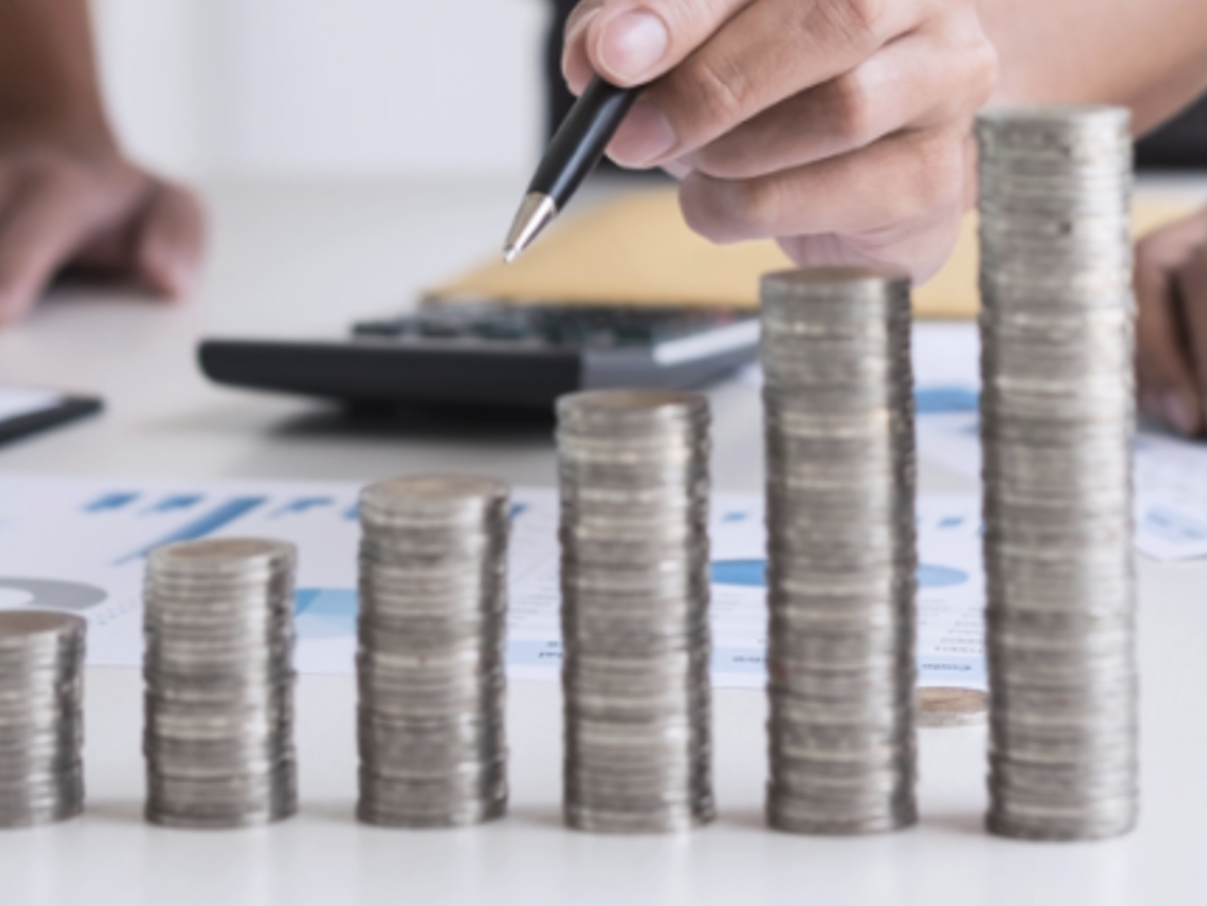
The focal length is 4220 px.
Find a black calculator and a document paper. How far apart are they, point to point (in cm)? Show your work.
Black calculator: at (490, 353), depth ≈ 93.3 cm
Document paper: at (130, 519), depth ≈ 85.8 cm
Gap across the image ≈ 7.4 cm
Depth gap = 93.3 − 85.8 = 7.5 cm
Straight-line distance = √(gap across the image² + depth gap²) = √(7.4² + 7.5²) = 10.5 cm
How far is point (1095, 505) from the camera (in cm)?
64.6
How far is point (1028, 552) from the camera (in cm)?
64.9
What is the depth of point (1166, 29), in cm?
95.8
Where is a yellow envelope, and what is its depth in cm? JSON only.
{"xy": [687, 263], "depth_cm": 114.3}
